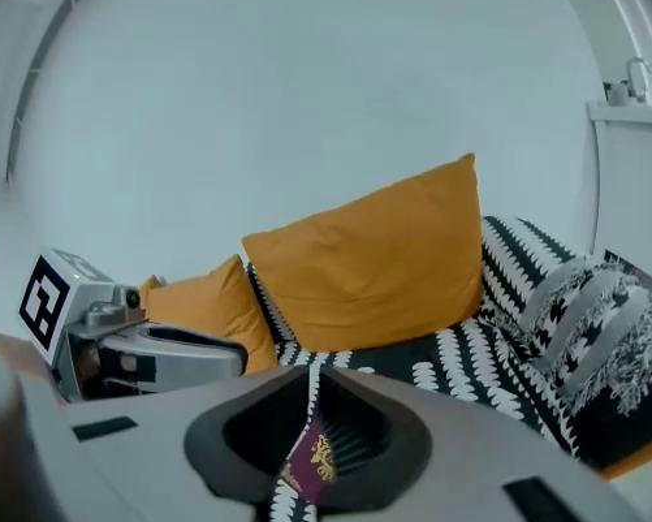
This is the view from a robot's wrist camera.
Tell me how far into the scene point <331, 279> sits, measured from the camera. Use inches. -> I'd estimate 16.0 in.
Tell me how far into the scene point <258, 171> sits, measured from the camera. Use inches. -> I'd estimate 21.5 in.
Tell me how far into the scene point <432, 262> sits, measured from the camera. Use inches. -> I'd estimate 14.0 in.
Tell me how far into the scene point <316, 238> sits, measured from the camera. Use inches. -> I'd estimate 16.0 in.
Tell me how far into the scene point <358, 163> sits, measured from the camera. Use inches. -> I'd estimate 20.6 in.
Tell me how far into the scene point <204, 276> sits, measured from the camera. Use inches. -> I'd estimate 20.8 in.
